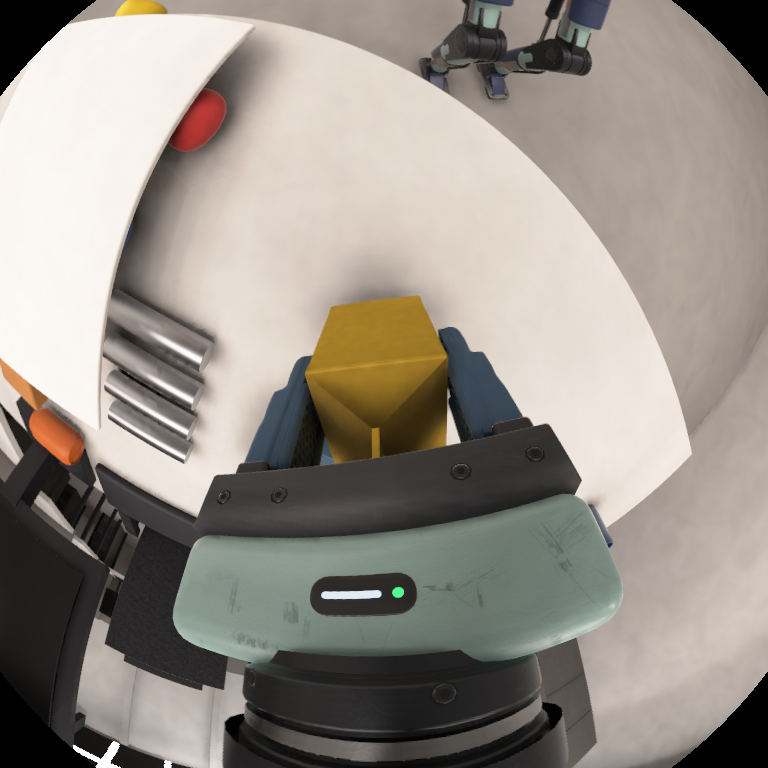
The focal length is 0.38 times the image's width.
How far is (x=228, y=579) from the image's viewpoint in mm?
45

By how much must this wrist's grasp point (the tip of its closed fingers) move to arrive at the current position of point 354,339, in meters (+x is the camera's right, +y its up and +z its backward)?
(-0.012, 0.010, 0.021)

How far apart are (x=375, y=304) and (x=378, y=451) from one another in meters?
0.116

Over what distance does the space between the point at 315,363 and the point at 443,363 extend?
52mm

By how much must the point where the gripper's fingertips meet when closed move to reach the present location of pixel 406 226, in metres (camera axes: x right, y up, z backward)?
(0.017, 0.097, -0.023)

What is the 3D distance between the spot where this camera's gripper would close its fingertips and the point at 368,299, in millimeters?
75

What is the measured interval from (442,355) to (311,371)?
5.2cm

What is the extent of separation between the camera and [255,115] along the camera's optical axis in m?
0.122

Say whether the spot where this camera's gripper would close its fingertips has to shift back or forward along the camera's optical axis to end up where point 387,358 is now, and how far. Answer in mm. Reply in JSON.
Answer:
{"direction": "back", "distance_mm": 40}

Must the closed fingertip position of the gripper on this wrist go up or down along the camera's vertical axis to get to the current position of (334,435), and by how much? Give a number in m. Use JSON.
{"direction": "down", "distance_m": 0.032}

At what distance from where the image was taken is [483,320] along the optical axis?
21.8 cm

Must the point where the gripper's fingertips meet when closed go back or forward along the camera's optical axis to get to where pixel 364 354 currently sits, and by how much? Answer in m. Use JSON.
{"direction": "back", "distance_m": 0.034}

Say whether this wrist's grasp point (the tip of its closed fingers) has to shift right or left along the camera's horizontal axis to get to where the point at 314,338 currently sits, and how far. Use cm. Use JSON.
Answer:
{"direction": "left", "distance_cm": 5.3}

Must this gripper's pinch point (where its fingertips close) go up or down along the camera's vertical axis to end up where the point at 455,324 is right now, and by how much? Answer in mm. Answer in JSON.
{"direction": "up", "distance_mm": 36}

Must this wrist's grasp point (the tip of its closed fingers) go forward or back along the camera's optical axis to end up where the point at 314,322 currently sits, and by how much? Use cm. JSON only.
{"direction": "forward", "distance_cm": 6.2}

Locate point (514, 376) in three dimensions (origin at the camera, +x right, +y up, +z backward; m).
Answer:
(0.121, 0.007, -0.249)

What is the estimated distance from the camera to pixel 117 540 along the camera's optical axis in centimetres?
214.3

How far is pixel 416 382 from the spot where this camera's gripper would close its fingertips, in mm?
49

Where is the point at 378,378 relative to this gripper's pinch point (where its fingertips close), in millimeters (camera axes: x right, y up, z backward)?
(0, -8, 44)

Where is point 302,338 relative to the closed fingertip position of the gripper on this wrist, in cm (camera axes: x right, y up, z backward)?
(-6.3, 2.6, -6.9)
